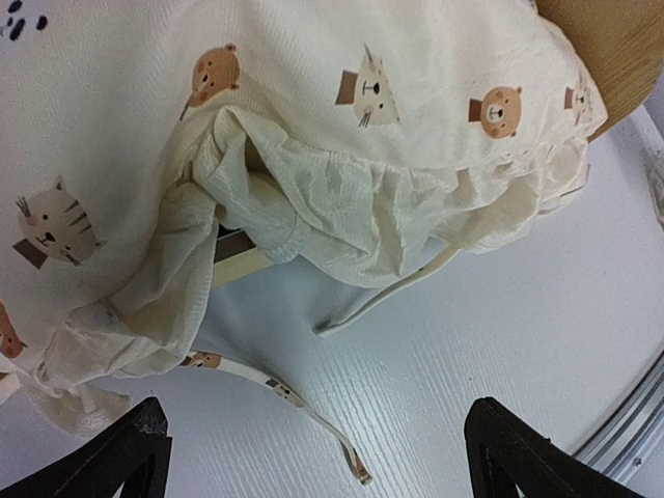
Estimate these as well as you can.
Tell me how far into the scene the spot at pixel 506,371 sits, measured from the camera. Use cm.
25.7
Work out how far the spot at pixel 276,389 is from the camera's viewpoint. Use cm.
22.2
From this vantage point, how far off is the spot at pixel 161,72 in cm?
7.9
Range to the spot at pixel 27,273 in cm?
9.1
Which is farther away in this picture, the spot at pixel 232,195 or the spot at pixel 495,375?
spot at pixel 495,375
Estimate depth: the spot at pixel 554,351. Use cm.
26.9
